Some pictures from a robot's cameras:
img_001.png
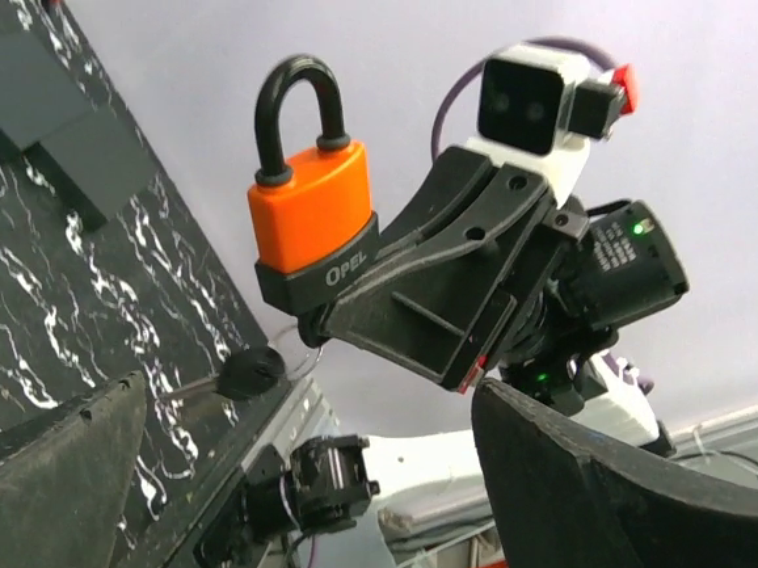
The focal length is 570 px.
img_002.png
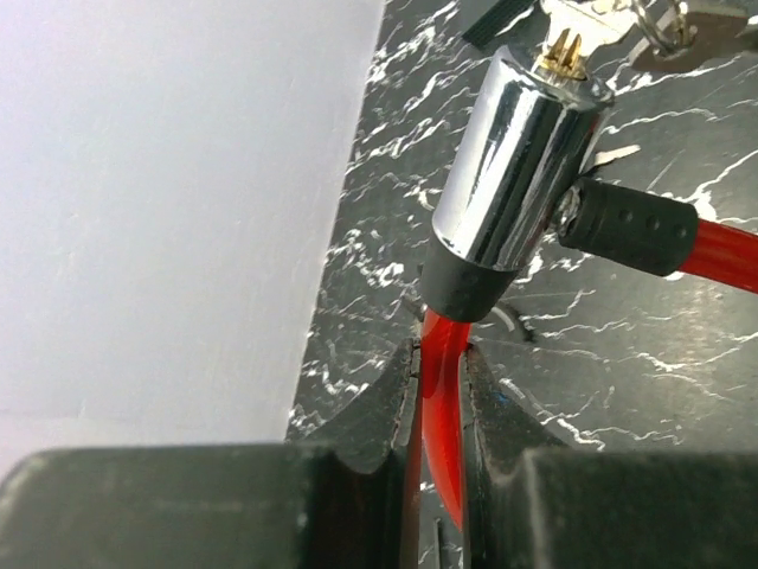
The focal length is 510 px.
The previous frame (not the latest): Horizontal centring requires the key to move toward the right.
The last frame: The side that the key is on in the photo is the right.
